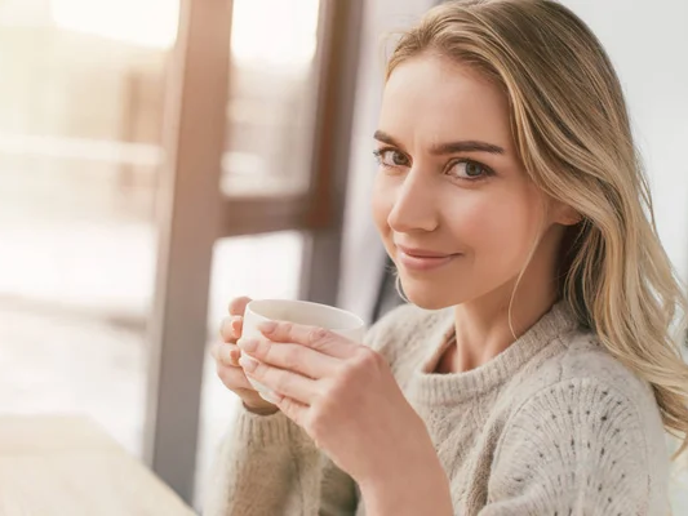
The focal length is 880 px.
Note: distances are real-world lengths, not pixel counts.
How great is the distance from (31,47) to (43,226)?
0.79 meters

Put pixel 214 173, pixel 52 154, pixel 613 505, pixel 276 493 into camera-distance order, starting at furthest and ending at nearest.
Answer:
pixel 52 154, pixel 214 173, pixel 276 493, pixel 613 505

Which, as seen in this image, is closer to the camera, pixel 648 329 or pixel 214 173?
pixel 648 329

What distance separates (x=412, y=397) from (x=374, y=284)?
4.77 ft

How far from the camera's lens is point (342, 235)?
2.81 meters

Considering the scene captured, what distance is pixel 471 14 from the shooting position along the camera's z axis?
0.97 m

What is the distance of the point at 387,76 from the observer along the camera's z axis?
1079 millimetres

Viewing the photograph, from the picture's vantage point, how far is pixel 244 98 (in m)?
2.38

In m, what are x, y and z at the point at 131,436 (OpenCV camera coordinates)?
(-0.73, 0.61, 3.01)

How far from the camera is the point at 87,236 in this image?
2977 mm

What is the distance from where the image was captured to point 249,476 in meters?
1.22

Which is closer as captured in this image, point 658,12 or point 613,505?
point 613,505

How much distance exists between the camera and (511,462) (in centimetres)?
88

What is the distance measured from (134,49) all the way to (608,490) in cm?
183

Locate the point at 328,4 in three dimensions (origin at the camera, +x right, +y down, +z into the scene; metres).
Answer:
(-0.05, -0.75, 2.61)

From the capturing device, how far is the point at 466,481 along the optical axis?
0.99 metres

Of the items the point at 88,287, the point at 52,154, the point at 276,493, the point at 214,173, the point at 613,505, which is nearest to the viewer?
the point at 613,505

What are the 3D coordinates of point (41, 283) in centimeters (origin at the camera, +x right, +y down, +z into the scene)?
(-113, 9, 331)

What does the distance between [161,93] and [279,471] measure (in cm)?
131

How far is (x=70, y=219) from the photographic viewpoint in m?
2.92

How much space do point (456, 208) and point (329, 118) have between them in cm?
180

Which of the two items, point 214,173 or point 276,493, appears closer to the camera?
point 276,493

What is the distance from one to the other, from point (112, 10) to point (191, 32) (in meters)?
0.36
